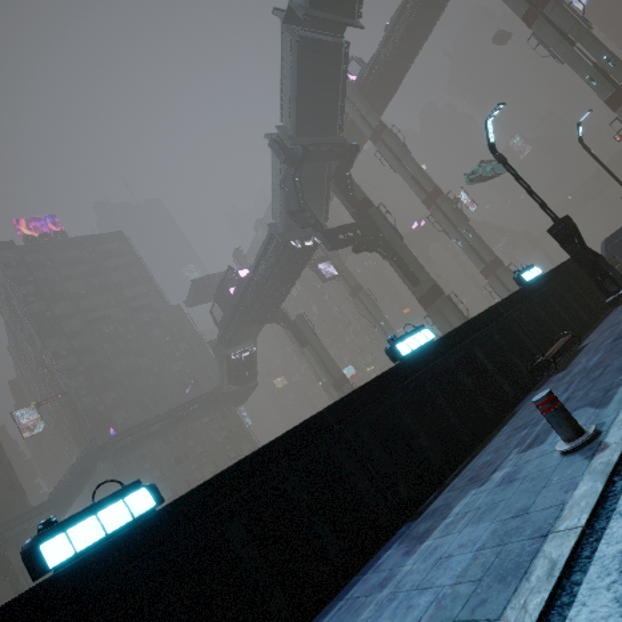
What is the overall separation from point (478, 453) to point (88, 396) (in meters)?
57.5

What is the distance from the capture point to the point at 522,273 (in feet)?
38.2

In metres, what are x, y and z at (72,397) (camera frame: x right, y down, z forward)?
(-29.07, 10.82, 53.87)

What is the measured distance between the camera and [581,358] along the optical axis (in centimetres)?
826

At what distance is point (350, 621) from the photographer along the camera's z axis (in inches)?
152

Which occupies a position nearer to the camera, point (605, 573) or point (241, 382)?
point (605, 573)

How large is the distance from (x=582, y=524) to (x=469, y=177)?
30064 millimetres

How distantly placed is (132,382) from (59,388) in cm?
911

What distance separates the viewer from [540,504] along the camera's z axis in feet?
11.4

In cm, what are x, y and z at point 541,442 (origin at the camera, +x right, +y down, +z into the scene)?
(287, 164, 500)

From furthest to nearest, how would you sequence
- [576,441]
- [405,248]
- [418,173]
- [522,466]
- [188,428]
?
[188,428] → [418,173] → [405,248] → [522,466] → [576,441]

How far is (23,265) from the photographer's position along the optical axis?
6136 centimetres

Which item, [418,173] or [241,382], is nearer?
[418,173]

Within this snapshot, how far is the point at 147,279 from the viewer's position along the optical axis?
6994 cm

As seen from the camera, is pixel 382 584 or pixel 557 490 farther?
pixel 382 584

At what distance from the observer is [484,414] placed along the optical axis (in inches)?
300

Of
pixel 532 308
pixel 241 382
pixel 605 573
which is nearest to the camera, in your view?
pixel 605 573

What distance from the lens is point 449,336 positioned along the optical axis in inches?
343

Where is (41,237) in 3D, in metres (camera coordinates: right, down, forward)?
(-40.31, -10.75, 68.33)

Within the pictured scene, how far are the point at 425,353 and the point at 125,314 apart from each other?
63.8m

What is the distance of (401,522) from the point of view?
18.7 feet

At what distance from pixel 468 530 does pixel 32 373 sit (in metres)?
75.7

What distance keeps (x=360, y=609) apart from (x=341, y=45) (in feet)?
112
